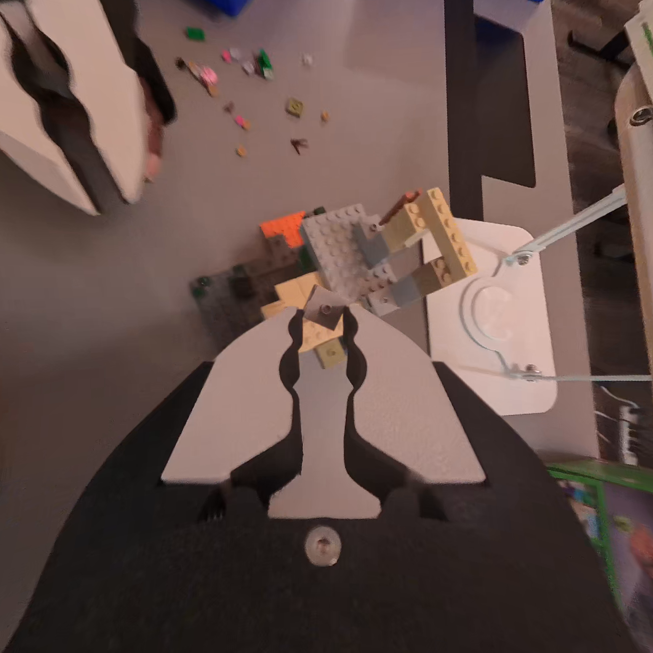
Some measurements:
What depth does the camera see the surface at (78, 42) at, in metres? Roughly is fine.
Around 0.13 m.
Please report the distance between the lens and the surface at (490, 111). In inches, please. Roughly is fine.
Somewhere near 16 in.
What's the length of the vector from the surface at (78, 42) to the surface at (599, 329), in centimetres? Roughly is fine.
Looks like 185 cm.
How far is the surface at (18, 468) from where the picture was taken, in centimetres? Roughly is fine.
22 cm from the camera.
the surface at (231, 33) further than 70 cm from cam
no
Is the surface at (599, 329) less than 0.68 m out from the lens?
no
